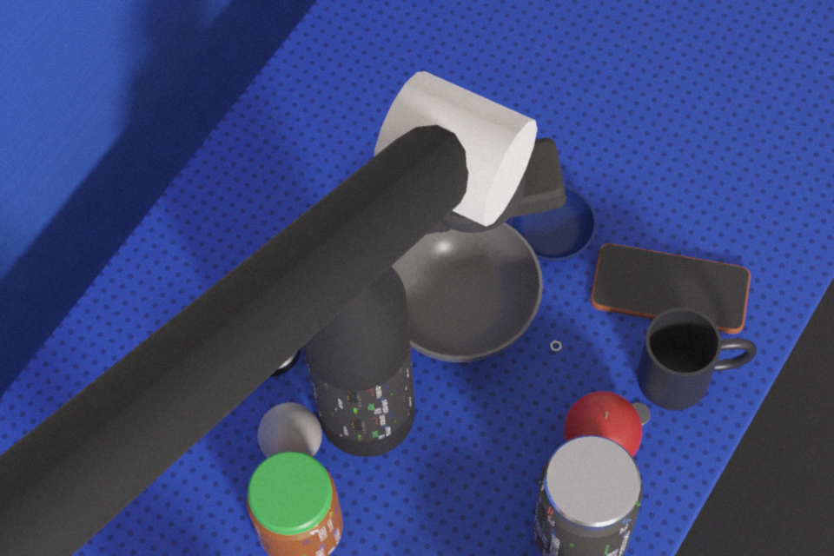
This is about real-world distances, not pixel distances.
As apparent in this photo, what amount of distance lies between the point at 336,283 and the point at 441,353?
28.41 inches

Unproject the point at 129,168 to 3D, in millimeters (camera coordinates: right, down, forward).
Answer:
(-310, -118, 1703)

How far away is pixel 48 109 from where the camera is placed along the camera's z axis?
149.7cm

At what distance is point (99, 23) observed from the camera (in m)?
1.503

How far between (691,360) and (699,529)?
2.197 ft

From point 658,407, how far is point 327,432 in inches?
11.82

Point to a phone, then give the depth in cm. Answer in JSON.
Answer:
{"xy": [669, 285], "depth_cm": 148.0}

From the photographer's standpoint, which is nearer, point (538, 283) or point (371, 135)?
point (538, 283)

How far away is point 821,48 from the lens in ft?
5.264

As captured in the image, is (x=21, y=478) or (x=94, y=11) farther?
(x=94, y=11)

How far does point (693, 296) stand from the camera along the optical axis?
1.474m

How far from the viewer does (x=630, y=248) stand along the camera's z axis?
149.9 centimetres

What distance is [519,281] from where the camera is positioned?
1.475 meters

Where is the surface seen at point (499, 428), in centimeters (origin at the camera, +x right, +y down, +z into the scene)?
(7.5, 13.6, 143.0)

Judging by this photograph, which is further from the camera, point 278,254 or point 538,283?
point 538,283

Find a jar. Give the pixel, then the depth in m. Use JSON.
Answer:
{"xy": [294, 506], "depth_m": 1.297}

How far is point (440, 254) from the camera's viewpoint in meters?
1.496

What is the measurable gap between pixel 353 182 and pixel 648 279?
0.752m

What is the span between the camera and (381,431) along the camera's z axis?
1.373 m
